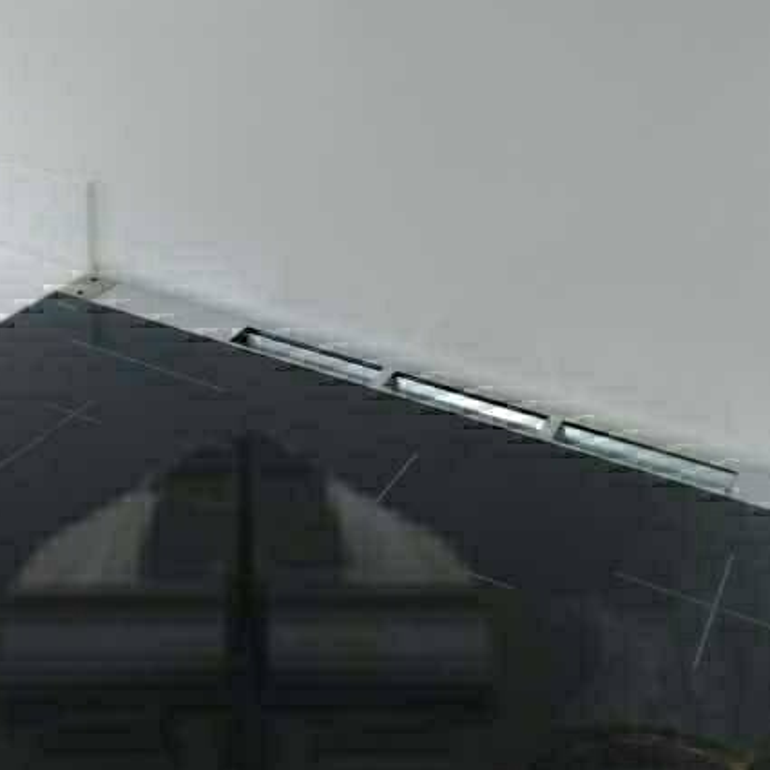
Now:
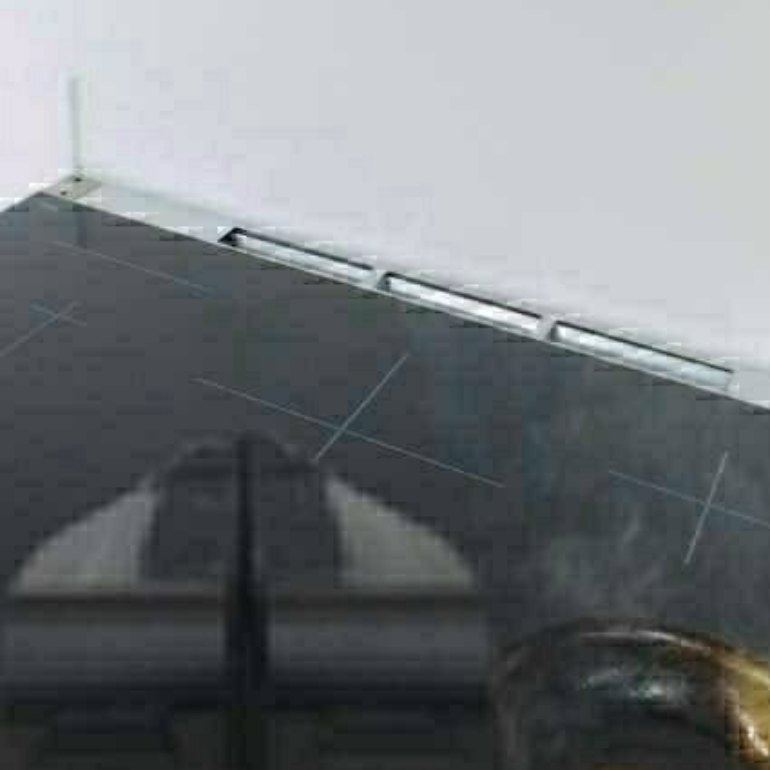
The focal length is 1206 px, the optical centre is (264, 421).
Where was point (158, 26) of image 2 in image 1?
[174, 134]
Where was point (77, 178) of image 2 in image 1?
[92, 278]
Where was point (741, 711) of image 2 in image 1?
out of view
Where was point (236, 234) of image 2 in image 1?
[249, 334]
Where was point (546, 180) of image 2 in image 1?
[552, 284]
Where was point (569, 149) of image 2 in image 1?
[575, 255]
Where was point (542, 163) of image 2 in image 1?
[549, 269]
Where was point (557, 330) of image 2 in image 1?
[563, 431]
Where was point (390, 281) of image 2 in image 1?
[401, 382]
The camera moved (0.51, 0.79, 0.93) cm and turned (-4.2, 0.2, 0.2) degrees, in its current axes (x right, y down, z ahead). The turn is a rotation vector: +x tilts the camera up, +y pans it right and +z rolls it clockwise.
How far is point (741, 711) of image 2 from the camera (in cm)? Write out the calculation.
Match in image 1: out of view, so can't triangulate
Depth ~ 57.7 cm
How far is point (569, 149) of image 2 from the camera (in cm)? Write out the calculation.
Match in image 1: (575, 255)
Lens distortion: small
With the camera's turn undone = (575, 255) rotated by (4.2, -0.2, -0.2) degrees = (574, 163)
Shift in y = 163 - 149 = 14 px
Pixels from centre = 163 - 421 = -258 px
Depth = (focal length * move down - pixels from centre * move ahead) / shift = (1206 * 0.79 - (-258) * 0.93) / 14 = (952.74 - (-239.94)) / 14 = 1192.68 / 14 = 85.2 cm
